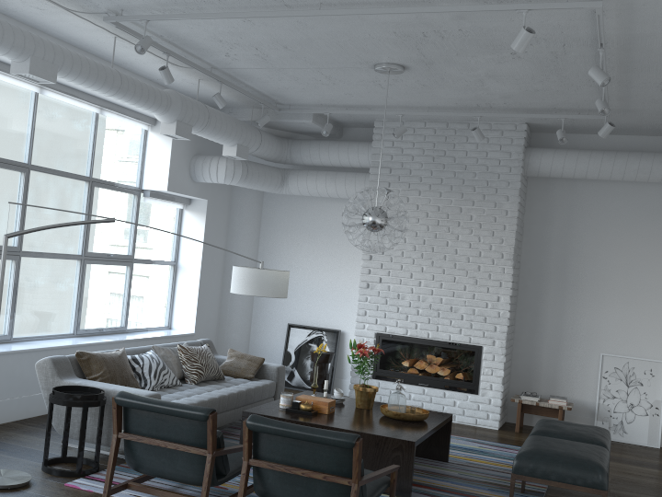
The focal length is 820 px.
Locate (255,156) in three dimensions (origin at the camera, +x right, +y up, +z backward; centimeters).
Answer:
(-93, 112, -996)

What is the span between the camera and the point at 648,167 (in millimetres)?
8381

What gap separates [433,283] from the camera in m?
8.92

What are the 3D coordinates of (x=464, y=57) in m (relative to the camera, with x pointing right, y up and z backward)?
(1.02, 1.46, -6.31)

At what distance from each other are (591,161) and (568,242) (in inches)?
38.4

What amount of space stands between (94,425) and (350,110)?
4.39 m

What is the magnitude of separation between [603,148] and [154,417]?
622 centimetres

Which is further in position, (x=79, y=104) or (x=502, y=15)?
(x=79, y=104)

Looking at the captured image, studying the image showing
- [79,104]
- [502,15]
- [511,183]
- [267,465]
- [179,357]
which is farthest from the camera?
[511,183]

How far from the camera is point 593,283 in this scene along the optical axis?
29.4ft

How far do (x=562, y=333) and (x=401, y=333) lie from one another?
1.74m

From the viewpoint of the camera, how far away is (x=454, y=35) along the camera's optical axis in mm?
5747

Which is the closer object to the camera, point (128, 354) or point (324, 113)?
point (128, 354)

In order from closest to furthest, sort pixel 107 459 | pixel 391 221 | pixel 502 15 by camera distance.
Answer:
pixel 502 15, pixel 107 459, pixel 391 221

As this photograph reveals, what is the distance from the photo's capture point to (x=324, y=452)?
4.31 m

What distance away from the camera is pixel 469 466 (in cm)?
680

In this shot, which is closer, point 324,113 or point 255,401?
point 255,401

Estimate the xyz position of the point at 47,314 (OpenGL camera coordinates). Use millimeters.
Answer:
(-8775, -2036, -24789)

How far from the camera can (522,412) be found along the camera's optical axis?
8.77 metres

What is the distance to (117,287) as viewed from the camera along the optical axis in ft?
128

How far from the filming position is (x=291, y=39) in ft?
20.3

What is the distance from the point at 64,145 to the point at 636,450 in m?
21.5

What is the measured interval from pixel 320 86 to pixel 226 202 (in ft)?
8.85
